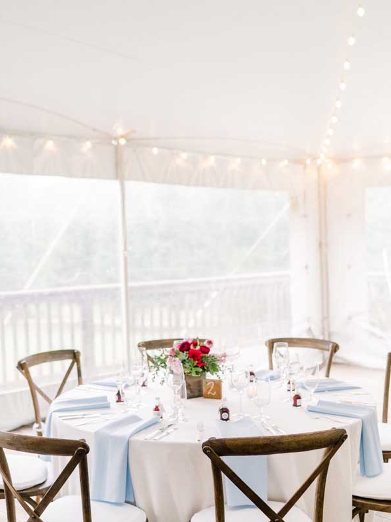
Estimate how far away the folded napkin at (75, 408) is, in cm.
309.8
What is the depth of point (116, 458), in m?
2.633
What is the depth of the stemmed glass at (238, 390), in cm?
293.8
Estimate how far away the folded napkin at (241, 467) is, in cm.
250.4
